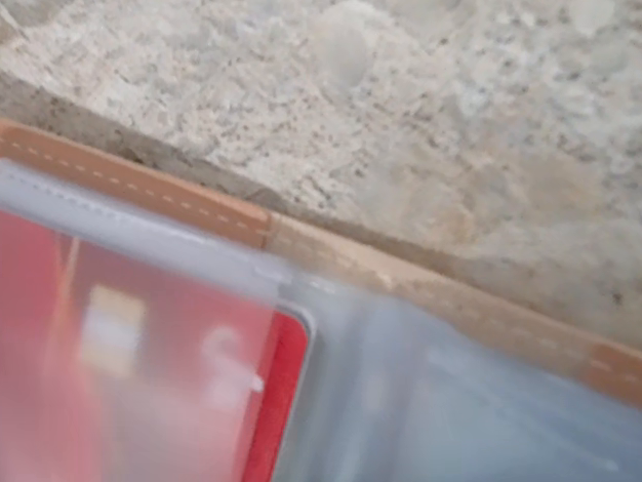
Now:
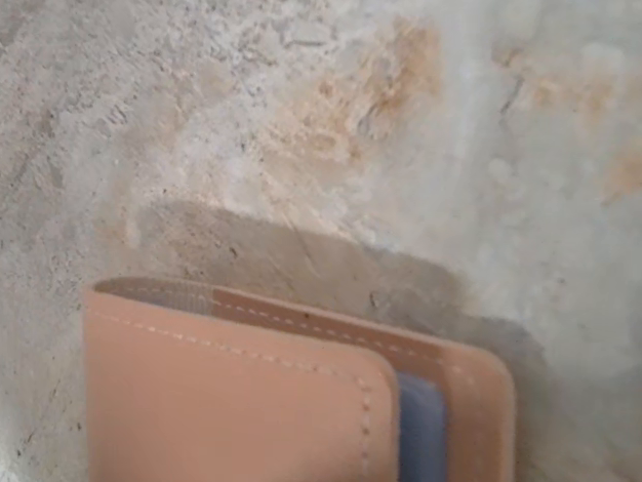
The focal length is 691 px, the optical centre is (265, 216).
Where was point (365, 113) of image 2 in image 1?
out of view
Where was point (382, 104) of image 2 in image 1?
out of view
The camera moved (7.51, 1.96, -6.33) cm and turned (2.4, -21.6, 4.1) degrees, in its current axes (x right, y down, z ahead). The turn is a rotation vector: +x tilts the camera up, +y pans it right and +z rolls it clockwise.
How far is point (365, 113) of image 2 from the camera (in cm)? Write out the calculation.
In image 1: out of view, so can't triangulate
Depth by eye ≈ 10.5 cm
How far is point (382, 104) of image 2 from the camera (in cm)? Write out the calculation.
In image 1: out of view, so can't triangulate
Depth by eye ≈ 10.3 cm
